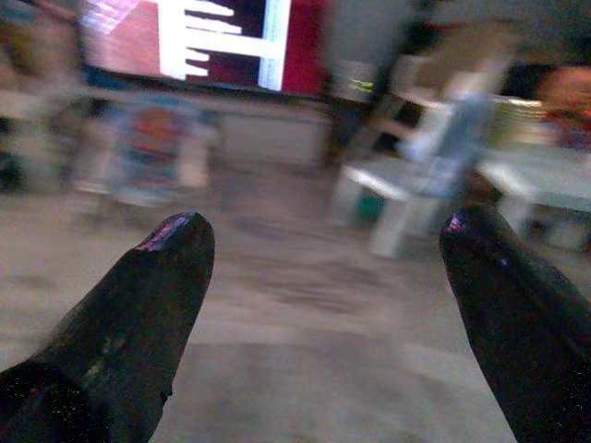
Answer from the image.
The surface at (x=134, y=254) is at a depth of 3.0 inches.
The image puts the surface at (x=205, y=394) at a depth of 34.5 inches.
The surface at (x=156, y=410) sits 2.8 inches from the camera.
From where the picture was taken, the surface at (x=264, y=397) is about 35.2 inches away.
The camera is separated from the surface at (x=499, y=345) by 3.0 inches.
